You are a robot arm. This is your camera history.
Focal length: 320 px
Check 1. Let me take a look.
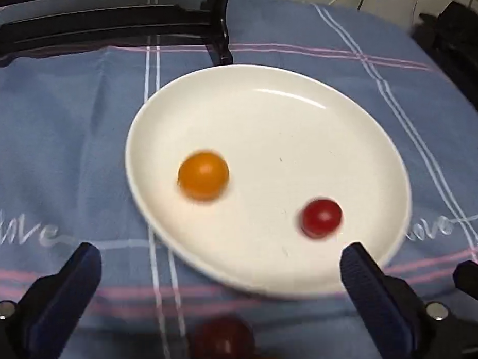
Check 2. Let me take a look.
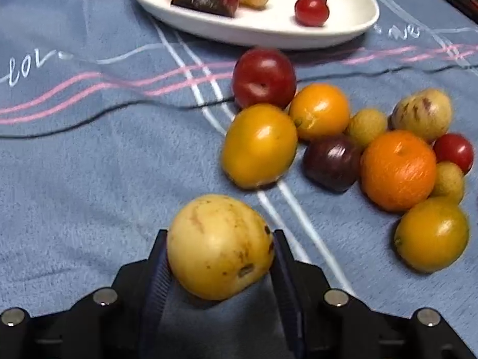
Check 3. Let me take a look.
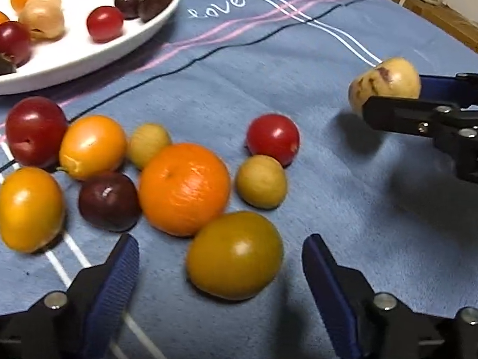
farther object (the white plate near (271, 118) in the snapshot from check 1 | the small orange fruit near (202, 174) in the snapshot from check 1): The white plate
